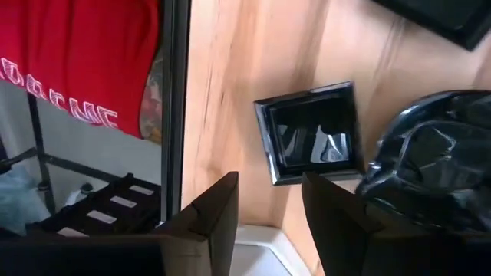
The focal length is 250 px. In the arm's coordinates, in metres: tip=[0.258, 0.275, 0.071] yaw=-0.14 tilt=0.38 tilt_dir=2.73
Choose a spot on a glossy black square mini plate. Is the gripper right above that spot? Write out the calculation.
Glossy black square mini plate: at (308, 119)
Going straight down, the gripper lands at: (302, 140)
Error right in the image ≈ 0.003 m
Error up in the image ≈ 0.016 m
Image right, in the arm's axes = (cos(yaw), sin(yaw)) = (cos(-0.14), sin(-0.14)) = (0.990, -0.140)
Image up, in the arm's axes = (-sin(yaw), cos(yaw)) = (0.140, 0.990)
Move = error right · image right + error up · image up = 0.003 · (0.990, -0.140) + 0.016 · (0.140, 0.990) = (0.005, 0.015) m
New position = tip + move = (0.258, 0.275) + (0.005, 0.015) = (0.263, 0.290) m
Length of the move = √(0.005² + 0.015²) = 0.016 m
Lined up (within 0.02 m)? 0.016 < 0.02, so yes
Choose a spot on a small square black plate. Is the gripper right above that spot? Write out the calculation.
Small square black plate: at (457, 18)
Going straight down, the gripper lands at: (302, 140)
Error right in the image ≈ 0.077 m
Error up in the image ≈ 0.073 m
Image right, in the arm's axes = (cos(yaw), sin(yaw)) = (cos(-0.14), sin(-0.14)) = (0.990, -0.140)
Image up, in the arm's axes = (-sin(yaw), cos(yaw)) = (0.140, 0.990)
Move = error right · image right + error up · image up = 0.077 · (0.990, -0.140) + 0.073 · (0.140, 0.990) = (0.086, 0.061) m
New position = tip + move = (0.258, 0.275) + (0.086, 0.061) = (0.344, 0.336) m
Length of the move = √(0.086² + 0.061²) = 0.105 m
Lined up (within 0.02 m)? 0.105 ≥ 0.02, so no
